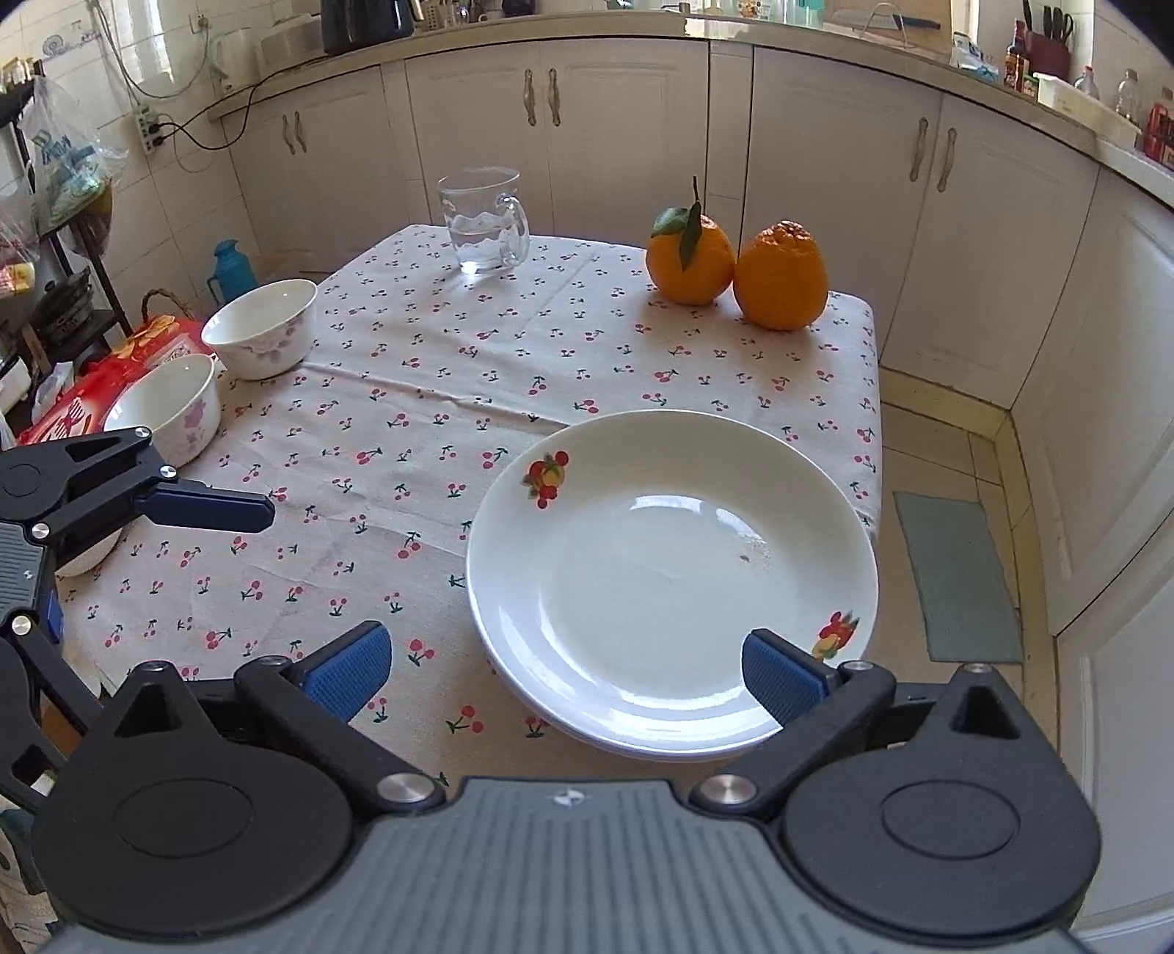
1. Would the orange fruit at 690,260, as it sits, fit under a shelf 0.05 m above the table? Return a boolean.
false
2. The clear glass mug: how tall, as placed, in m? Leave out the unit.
0.097
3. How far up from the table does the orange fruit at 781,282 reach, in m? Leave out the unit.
0.084
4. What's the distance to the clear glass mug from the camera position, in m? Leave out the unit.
0.465
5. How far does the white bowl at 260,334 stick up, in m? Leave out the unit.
0.056
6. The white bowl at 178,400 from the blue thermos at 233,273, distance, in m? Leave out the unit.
1.434
